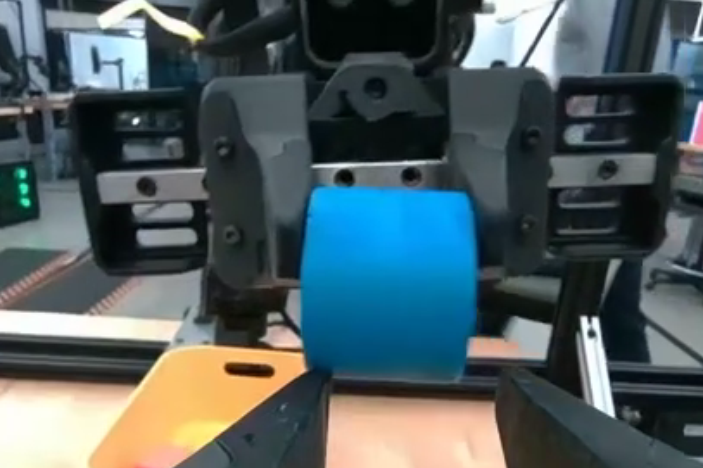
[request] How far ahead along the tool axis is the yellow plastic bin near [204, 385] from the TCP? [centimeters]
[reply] 35.1 centimeters
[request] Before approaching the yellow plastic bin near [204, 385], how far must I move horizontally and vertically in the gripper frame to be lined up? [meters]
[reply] 0.148 meters to the left, 0.184 meters down
